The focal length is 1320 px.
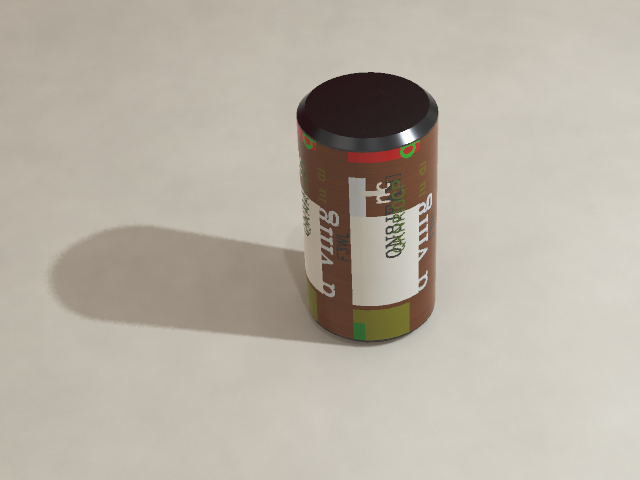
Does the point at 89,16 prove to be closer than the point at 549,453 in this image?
No

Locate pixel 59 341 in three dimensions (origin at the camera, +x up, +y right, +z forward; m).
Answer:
(-0.052, -0.133, 0.671)

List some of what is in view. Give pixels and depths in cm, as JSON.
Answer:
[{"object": "can", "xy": [369, 204], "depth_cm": 60.4}]

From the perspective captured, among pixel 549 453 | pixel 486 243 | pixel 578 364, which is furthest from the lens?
pixel 486 243

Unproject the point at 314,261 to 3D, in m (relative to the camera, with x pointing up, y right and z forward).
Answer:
(-0.010, -0.003, 0.643)

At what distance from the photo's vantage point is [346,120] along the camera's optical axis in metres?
0.599

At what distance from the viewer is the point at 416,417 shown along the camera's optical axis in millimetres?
619

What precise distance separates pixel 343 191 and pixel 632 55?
0.351m

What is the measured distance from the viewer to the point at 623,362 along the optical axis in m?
0.642

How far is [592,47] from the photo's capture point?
34.89 inches

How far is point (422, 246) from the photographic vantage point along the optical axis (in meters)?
0.633

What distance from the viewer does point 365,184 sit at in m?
0.597

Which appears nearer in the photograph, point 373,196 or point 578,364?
point 373,196

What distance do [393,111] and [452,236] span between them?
0.465 feet

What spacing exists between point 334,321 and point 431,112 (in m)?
0.120

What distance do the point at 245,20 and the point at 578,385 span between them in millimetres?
419

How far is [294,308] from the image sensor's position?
0.685 meters

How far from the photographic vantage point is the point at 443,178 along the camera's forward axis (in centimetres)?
77.2
